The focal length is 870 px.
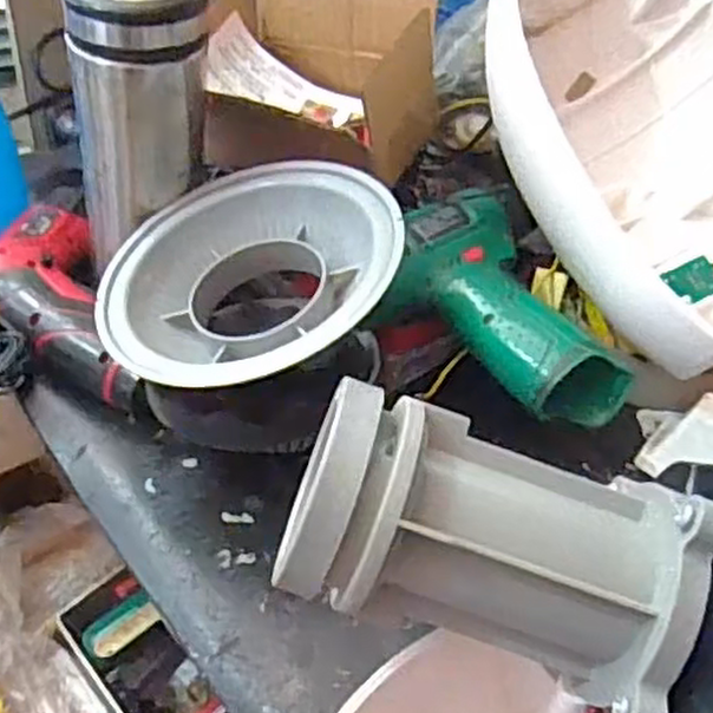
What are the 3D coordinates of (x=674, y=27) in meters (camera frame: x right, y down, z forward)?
(0.187, -0.195, 0.531)

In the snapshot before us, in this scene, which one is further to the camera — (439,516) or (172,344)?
(172,344)

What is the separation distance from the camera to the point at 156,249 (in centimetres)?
45.0

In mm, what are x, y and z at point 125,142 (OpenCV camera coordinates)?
(-125, -115, 459)

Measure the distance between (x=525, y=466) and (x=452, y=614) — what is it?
1.99 inches

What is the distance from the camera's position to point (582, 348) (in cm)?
44.1

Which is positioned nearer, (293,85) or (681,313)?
(681,313)

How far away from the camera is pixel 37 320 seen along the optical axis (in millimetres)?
469

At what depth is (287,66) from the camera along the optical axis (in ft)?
1.904

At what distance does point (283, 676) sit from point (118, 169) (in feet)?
0.907

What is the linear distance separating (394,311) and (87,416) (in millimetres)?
178

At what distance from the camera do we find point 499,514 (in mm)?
261

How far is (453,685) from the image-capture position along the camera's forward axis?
1.078 feet

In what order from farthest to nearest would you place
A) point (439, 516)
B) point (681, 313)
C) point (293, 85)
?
point (293, 85)
point (681, 313)
point (439, 516)

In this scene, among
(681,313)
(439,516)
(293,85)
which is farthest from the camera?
(293,85)

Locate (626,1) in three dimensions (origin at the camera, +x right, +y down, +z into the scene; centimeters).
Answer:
(16.1, -21.4, 53.7)

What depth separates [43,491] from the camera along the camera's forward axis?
0.556 m

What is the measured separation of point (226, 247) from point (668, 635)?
0.302 meters

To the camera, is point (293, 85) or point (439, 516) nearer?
point (439, 516)

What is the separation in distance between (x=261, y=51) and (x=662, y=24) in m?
0.249

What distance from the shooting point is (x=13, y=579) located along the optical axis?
502mm

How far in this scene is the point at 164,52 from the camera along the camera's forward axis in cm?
43.1

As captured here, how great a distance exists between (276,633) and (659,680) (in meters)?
0.194
